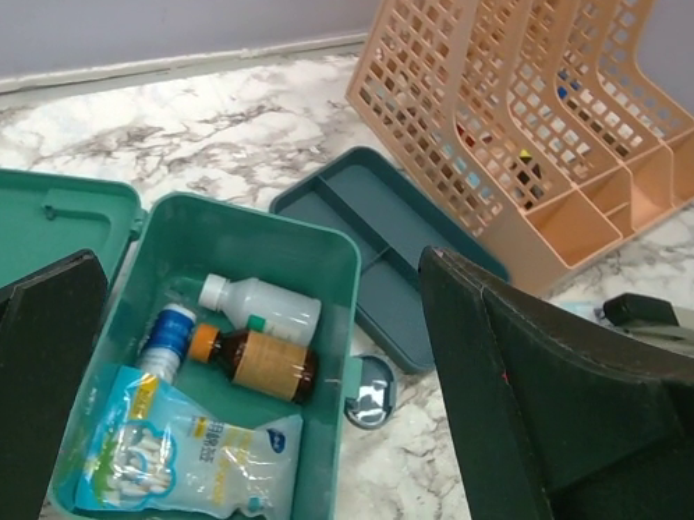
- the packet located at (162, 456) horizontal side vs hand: left
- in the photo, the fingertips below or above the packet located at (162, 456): above
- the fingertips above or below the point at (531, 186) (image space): below
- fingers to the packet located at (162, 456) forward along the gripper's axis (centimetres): 1.9
